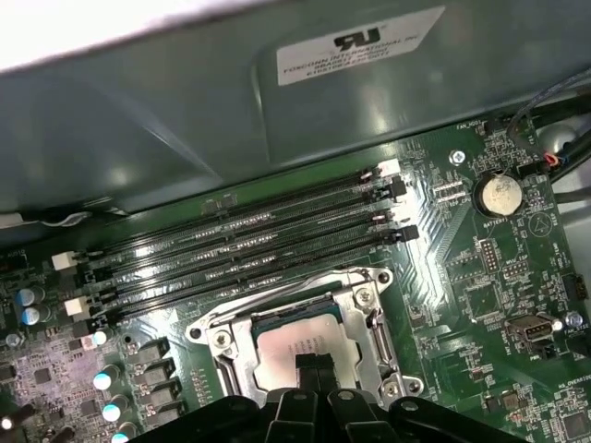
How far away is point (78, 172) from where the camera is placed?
0.335ft

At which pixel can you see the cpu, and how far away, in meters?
(293, 345), 0.171 meters

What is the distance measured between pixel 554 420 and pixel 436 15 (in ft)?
0.682

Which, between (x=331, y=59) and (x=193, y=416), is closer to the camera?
(x=331, y=59)

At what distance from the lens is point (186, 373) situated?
174 millimetres

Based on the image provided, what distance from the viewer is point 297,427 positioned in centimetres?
8.8

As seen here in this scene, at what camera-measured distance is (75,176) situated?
105 millimetres

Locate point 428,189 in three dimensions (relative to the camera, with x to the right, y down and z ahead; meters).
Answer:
(0.067, -0.018, 0.180)

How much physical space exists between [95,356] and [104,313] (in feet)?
0.086

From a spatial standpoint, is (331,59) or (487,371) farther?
(487,371)

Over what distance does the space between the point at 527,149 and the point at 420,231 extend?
0.226 feet

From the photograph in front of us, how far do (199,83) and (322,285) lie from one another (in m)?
0.124

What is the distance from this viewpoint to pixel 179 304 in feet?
0.572

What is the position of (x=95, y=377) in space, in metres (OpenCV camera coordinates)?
(-0.090, 0.069, 0.164)

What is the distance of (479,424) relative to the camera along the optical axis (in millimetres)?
92

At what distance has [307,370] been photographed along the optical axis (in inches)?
5.56

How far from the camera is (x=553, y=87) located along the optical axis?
148 mm

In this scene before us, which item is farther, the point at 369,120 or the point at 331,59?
the point at 369,120
